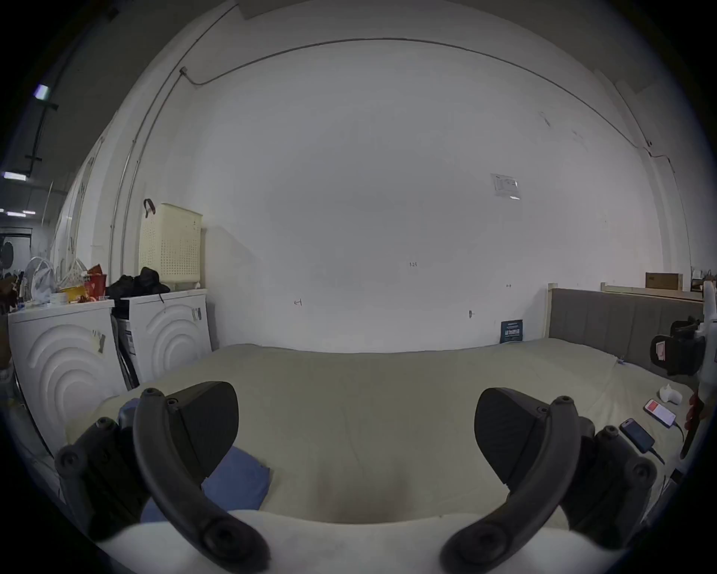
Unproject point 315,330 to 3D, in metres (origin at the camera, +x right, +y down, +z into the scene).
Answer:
(-0.243, 0.239, 1.158)

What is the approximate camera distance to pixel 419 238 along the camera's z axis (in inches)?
43.25

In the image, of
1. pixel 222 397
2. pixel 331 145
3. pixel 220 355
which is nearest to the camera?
pixel 222 397

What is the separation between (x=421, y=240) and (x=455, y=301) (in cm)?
39.1

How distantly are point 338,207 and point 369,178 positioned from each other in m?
0.241

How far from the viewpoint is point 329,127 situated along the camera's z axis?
1090 mm

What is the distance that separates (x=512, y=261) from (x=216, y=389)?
1422 mm

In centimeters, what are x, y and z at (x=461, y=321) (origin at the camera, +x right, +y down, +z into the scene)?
(57.9, 19.2, 110.2)

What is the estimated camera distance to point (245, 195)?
1149mm

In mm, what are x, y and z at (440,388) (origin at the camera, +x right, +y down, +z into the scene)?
(284, 351, 649)

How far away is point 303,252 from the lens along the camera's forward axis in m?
1.145

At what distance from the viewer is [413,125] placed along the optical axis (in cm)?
105.8

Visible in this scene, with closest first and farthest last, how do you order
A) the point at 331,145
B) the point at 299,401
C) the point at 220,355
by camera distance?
the point at 299,401 < the point at 220,355 < the point at 331,145

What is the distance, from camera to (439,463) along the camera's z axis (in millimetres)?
318

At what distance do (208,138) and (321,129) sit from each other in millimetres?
1013

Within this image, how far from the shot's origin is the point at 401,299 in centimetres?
111.8

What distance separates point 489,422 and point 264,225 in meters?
1.323

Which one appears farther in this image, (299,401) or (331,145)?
(331,145)

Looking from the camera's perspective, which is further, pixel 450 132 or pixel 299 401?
pixel 450 132

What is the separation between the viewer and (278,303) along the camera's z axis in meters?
1.171

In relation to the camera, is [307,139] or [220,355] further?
[307,139]

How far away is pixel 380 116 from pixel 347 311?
4.096 ft

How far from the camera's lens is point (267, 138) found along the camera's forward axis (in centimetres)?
111.6
